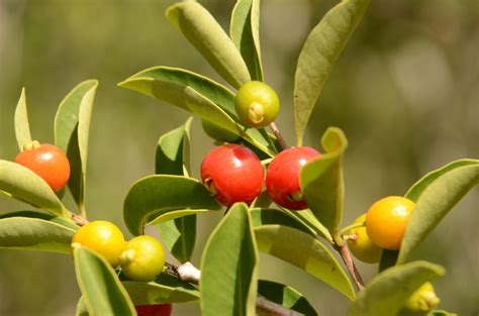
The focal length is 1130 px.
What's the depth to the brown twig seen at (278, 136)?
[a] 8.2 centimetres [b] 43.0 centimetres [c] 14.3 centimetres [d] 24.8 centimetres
[d]
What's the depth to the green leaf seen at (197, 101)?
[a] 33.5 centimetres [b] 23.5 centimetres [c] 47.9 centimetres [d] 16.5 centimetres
[b]
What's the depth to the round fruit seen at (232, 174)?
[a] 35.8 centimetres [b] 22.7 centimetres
[b]
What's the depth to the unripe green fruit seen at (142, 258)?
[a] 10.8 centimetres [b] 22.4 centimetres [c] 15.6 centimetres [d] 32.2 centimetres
[b]
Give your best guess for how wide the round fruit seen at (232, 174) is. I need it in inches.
0.5 inches
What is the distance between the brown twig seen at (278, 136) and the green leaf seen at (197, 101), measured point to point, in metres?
0.023 metres
